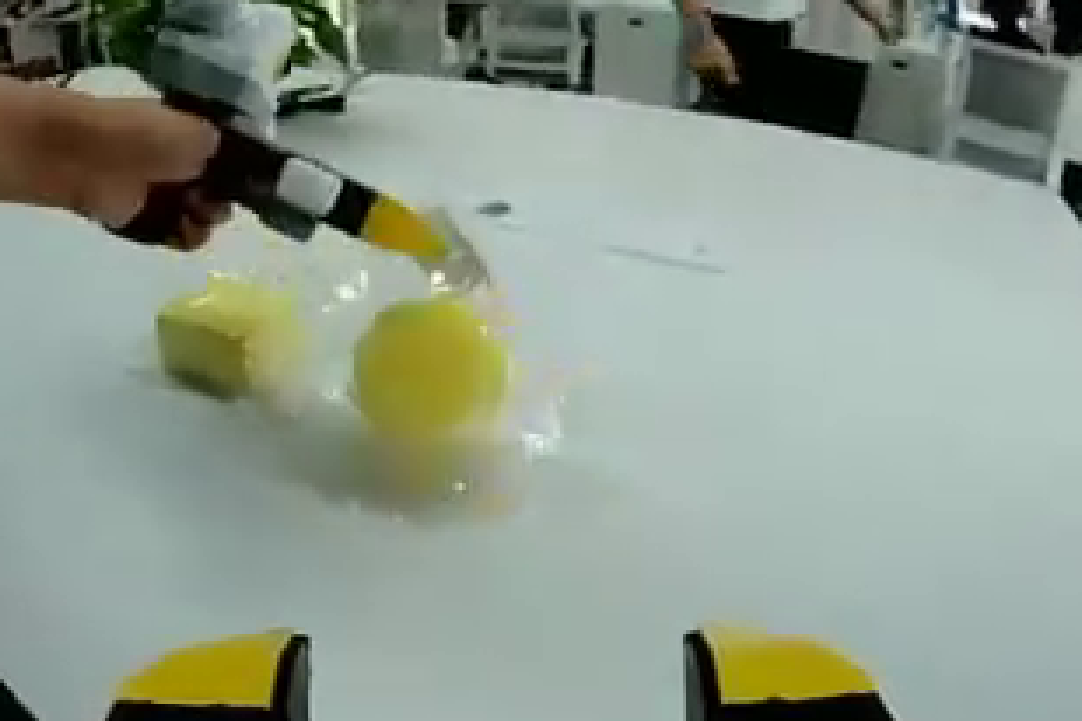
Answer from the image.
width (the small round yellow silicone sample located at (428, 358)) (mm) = 80
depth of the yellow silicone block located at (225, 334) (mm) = 441
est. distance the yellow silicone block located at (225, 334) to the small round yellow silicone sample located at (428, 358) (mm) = 151
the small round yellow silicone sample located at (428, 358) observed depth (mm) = 373
